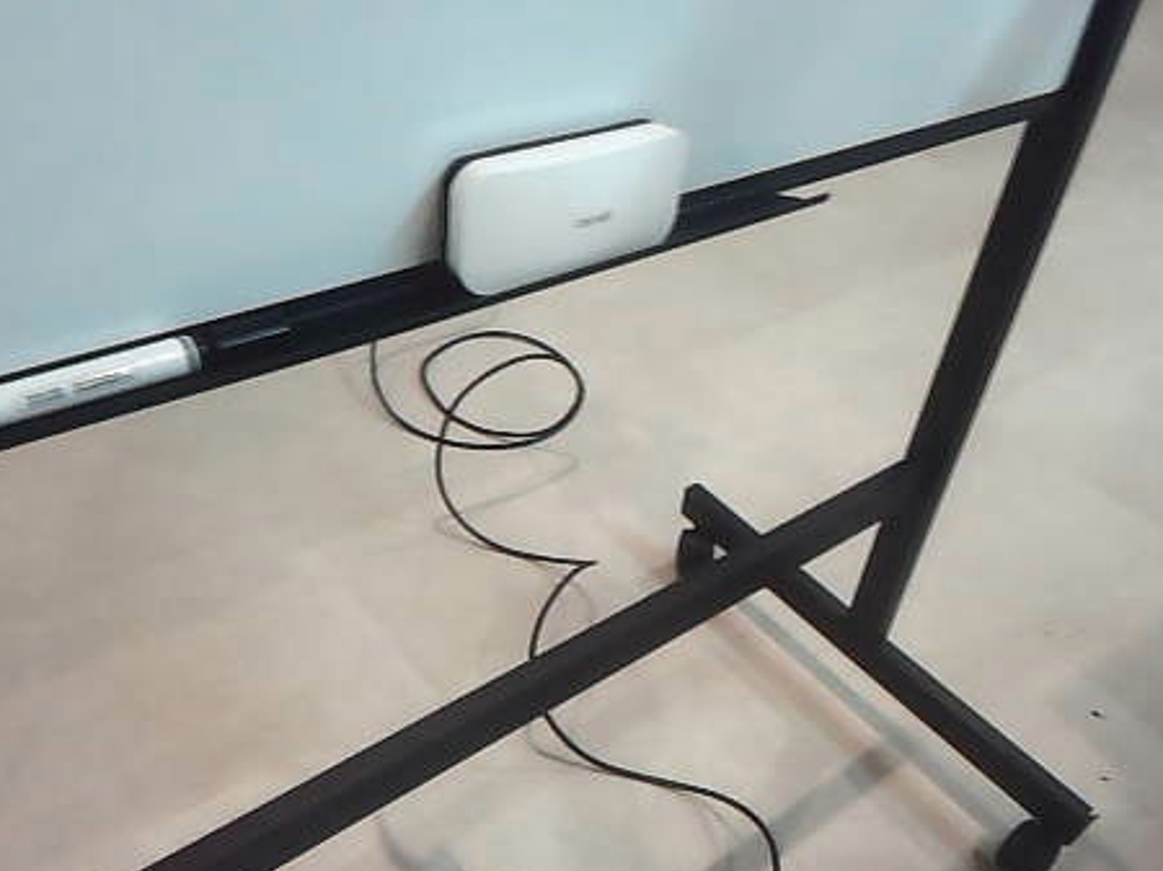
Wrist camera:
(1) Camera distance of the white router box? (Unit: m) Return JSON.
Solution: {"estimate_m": 0.526}
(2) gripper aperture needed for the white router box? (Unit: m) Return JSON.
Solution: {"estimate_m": 0.059}
